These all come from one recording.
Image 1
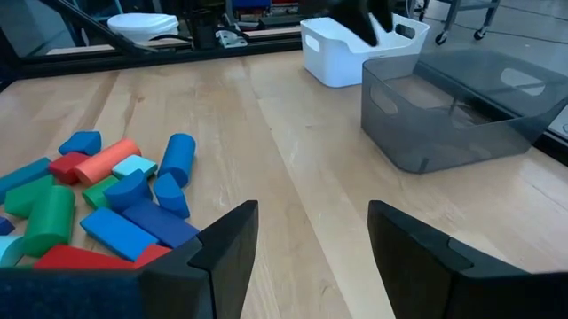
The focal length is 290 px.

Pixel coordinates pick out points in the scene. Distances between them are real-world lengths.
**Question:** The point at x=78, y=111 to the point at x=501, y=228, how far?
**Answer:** 55.8 centimetres

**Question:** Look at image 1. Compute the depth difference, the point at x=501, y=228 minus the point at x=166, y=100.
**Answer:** -20.3 centimetres

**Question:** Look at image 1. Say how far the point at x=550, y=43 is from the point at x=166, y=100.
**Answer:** 424.2 centimetres

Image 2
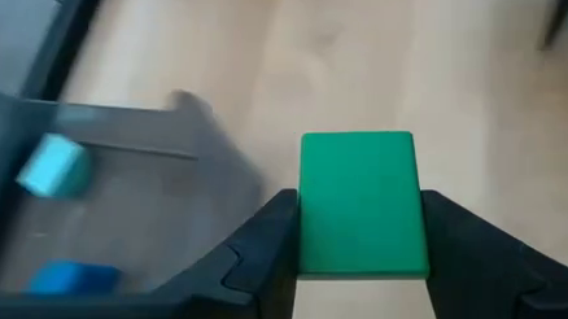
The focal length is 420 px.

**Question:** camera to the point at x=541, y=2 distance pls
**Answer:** 22.4 centimetres

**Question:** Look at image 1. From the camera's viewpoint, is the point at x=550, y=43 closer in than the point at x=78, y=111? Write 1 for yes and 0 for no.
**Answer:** 0

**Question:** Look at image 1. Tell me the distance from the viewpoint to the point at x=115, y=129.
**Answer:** 39.6 centimetres

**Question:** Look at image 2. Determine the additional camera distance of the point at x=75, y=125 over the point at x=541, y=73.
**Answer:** 7.2 centimetres

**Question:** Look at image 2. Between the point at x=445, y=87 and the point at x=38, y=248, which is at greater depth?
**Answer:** The point at x=38, y=248

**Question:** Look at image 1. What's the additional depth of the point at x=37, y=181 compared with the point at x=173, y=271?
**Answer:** 22.5 centimetres

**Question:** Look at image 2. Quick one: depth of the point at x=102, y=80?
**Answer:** 32.2 centimetres

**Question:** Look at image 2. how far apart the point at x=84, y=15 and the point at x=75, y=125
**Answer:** 10.9 centimetres

